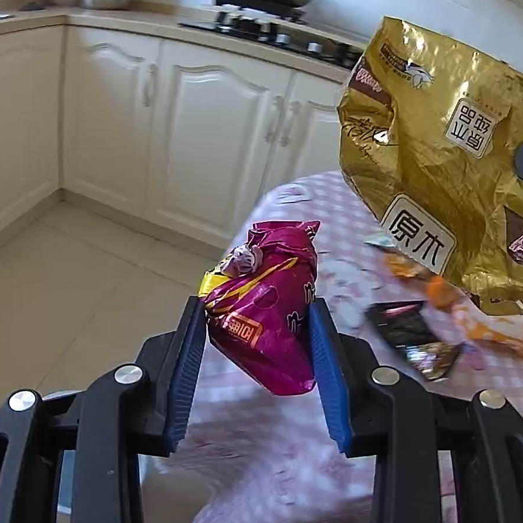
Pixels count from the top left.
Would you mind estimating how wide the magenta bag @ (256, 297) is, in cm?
3.4 cm.
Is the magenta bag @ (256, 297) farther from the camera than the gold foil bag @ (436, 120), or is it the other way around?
The gold foil bag.
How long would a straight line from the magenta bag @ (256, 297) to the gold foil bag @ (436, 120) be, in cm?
11.4 cm.
